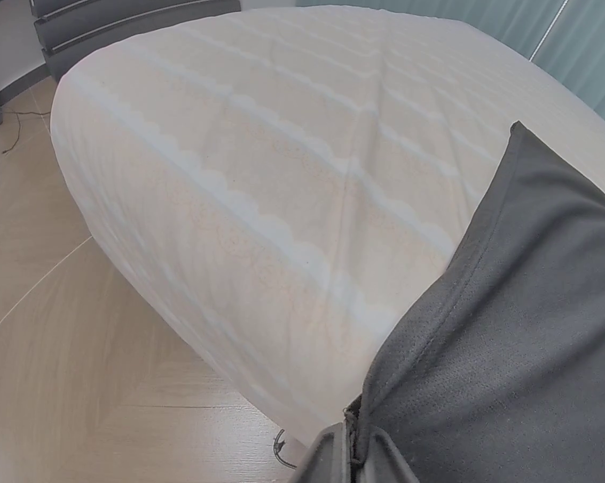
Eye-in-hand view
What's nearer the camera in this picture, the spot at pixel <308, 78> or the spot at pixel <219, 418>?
I'd say the spot at pixel <308, 78>.
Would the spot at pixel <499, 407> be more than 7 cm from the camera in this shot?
Yes
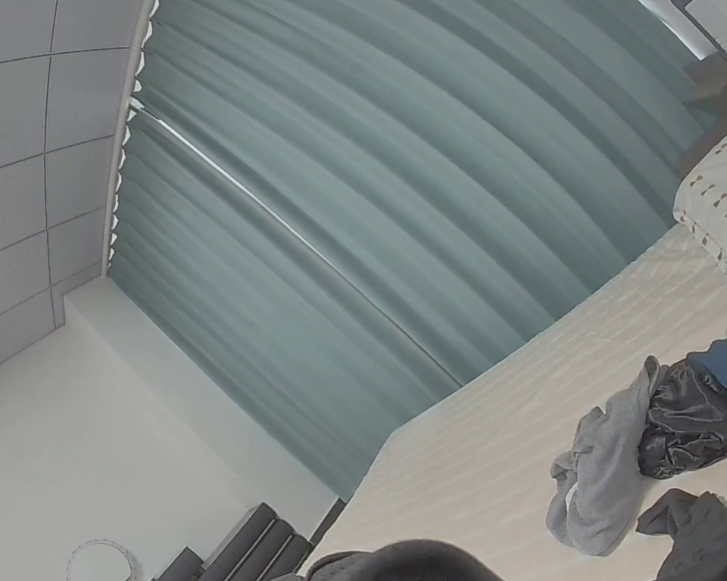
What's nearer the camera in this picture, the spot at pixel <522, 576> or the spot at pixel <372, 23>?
I'd say the spot at pixel <522, 576>.
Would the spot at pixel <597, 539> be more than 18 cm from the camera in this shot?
Yes
